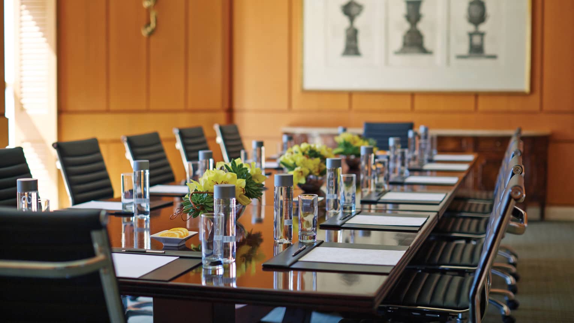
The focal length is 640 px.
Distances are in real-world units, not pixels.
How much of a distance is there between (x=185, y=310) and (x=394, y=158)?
9.06ft

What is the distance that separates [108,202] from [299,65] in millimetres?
4900

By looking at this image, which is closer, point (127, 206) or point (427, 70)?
point (127, 206)

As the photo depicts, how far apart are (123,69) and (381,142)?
2767 mm

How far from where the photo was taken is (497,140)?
23.1ft

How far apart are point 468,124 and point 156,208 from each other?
5232 mm

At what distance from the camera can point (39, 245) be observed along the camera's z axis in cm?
146

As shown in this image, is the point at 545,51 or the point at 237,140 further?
the point at 545,51

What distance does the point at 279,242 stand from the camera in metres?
2.31

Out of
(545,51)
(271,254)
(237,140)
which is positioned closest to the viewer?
(271,254)

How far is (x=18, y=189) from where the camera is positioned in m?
2.51

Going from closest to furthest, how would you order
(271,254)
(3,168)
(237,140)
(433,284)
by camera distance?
(271,254) → (433,284) → (3,168) → (237,140)

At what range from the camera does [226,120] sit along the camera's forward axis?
816 centimetres

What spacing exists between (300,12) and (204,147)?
3.06 m

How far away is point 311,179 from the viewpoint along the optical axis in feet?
11.8

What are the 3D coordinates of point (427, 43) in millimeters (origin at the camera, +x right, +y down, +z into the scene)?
(1662, -1397, 7539)

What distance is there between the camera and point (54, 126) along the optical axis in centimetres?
598

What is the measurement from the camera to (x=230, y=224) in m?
2.02

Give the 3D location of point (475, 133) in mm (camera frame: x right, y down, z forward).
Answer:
(2082, -307, 7020)

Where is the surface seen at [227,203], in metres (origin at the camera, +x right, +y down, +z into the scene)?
(-0.19, 0.14, 2.04)

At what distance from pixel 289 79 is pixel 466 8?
7.45 feet

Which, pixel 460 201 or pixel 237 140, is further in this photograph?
pixel 237 140

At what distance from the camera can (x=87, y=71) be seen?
6.26 metres
